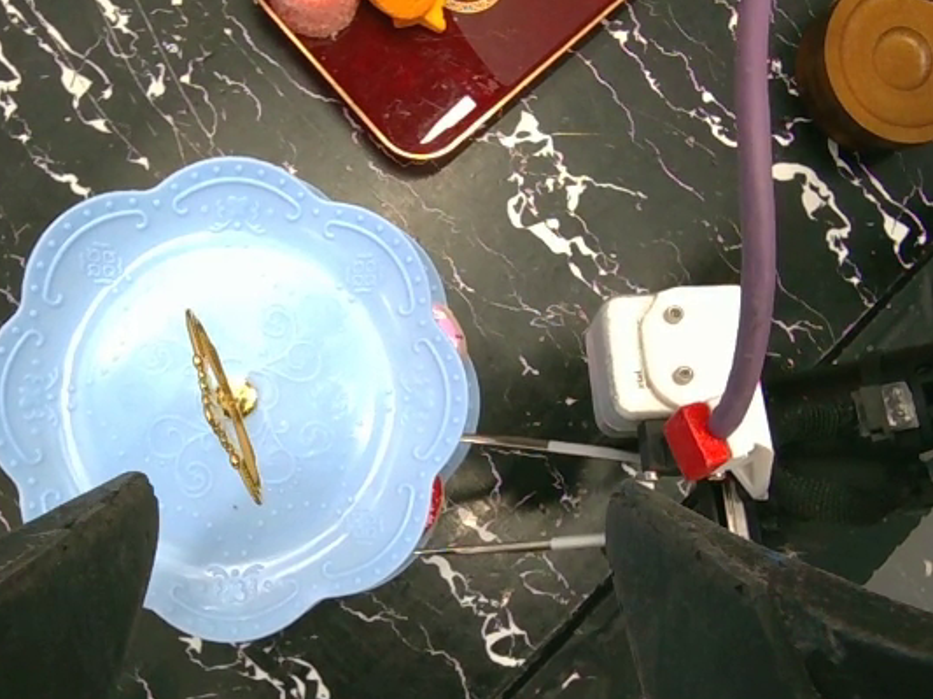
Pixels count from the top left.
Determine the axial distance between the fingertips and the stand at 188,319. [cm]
10
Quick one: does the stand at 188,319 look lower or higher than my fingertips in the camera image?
higher
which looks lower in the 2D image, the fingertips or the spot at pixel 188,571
the spot at pixel 188,571
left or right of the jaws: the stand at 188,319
left
